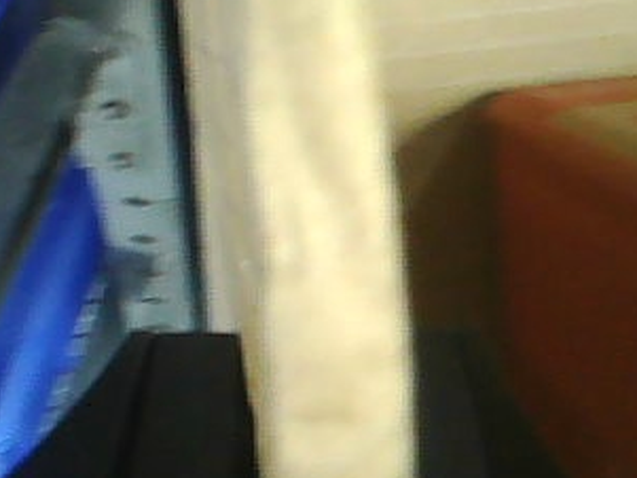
<question>Can you see whether point x=360, y=297 or point x=492, y=328 is farther from the camera?</question>
<answer>Point x=492, y=328.</answer>
<question>Has point x=333, y=77 got more than 0.097m of space between it and the camera? (yes/no)</question>
<answer>No.</answer>
<question>From the camera's point of view, how much farther is point x=619, y=187 than point x=259, y=421?</question>
<answer>About 0.154m.</answer>
<question>how far apart point x=333, y=77 and point x=227, y=362</question>
<answer>About 0.043m.</answer>
<question>Give the depth of point x=227, y=362 relative to the camera.</question>
<answer>About 0.104m.</answer>
<question>point x=337, y=218 further than 0.18m from cam
(yes/no)</question>
<answer>No.</answer>
<question>Estimate the true distance between point x=492, y=328 and point x=619, y=187.</question>
<answer>About 0.067m.</answer>
